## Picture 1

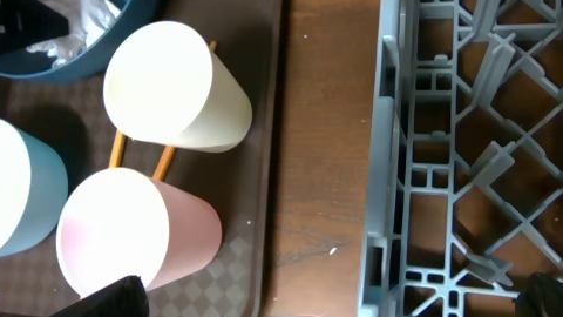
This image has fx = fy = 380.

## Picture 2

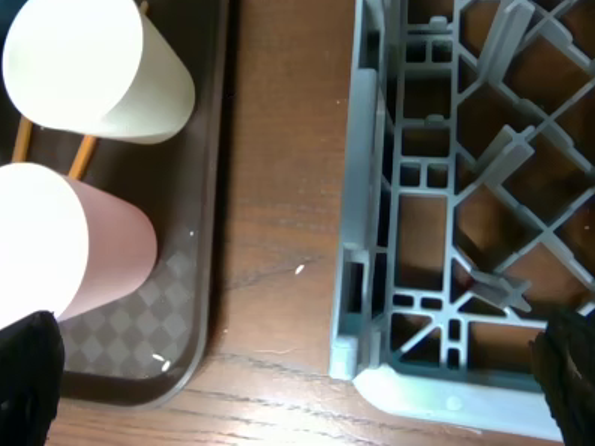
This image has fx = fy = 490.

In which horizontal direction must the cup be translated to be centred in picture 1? Right.
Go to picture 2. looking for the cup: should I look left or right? Left.
